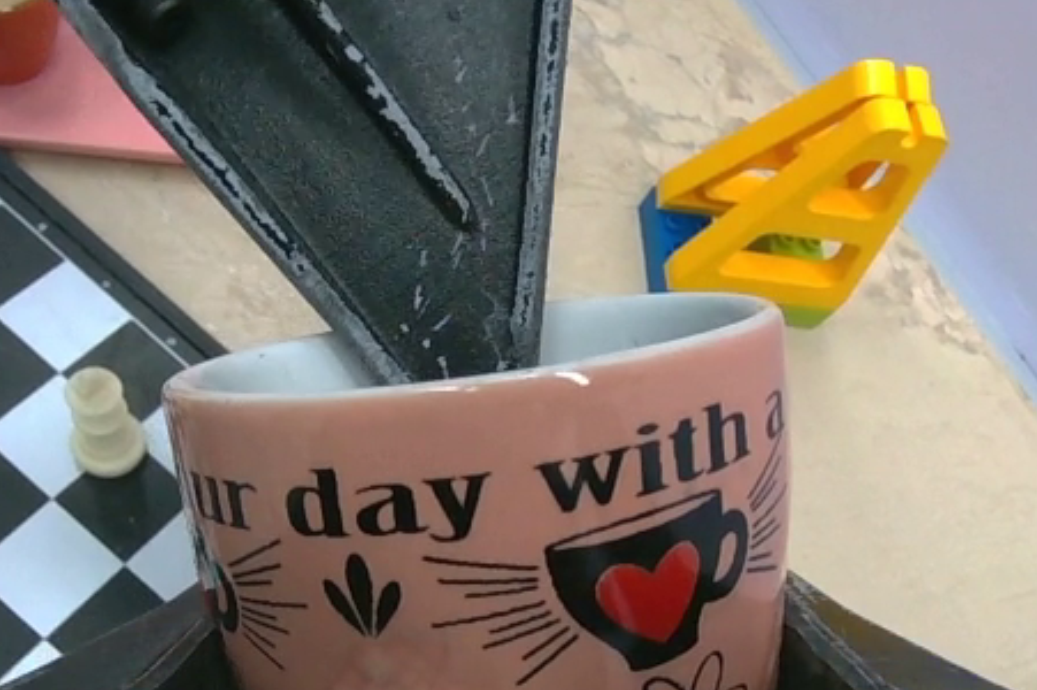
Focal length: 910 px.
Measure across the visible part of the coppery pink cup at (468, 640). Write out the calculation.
Physical size ≈ 5.8 cm
Edge pixels: (226, 640), (778, 640)
Size in pixels = 778 - 226 = 552 px
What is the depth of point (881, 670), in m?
0.088
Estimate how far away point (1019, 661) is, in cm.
44.5
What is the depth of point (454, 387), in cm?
7.1
